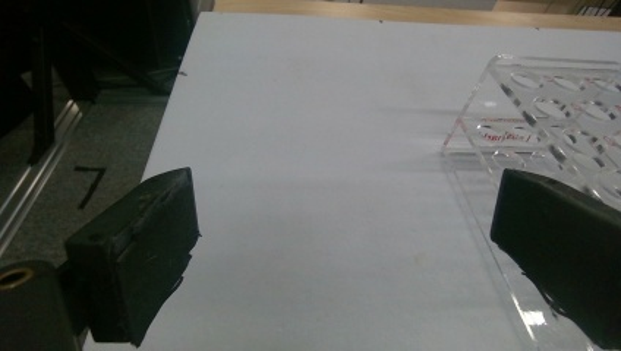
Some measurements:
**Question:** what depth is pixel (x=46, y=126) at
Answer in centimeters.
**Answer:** approx. 105.2 centimeters

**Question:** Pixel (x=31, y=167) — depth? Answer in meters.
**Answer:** approx. 1.038 meters

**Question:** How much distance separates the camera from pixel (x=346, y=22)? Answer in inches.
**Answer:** approx. 14.0 inches

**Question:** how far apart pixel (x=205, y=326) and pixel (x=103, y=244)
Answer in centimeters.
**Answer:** approx. 9.8 centimeters

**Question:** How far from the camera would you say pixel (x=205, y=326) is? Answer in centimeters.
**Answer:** approx. 13.8 centimeters

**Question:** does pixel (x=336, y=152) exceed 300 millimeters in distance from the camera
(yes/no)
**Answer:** no

